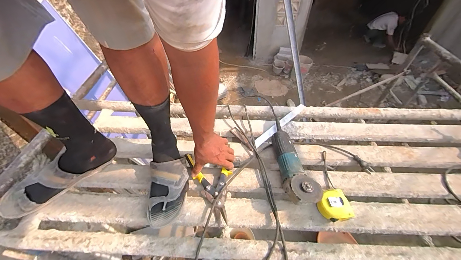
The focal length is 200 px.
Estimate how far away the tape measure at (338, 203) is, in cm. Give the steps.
Opposite edges: (317, 207), (352, 207)
True size ≈ 9.2 cm
Size in the image = 352 − 317 = 35 px
Distance = focal length × true size / size in the image = 200 × 9.2 / 35 = 52.6 cm
